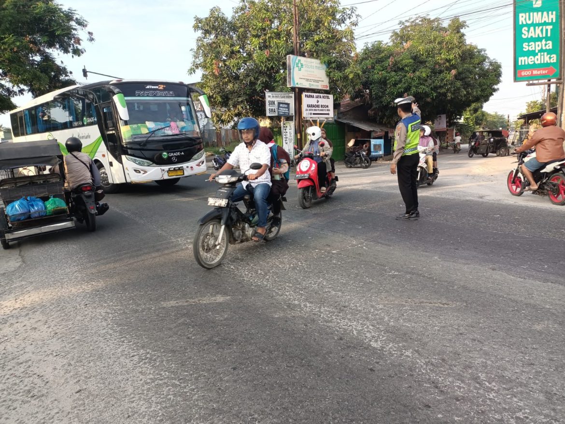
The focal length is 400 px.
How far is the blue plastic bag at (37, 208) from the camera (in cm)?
619.1
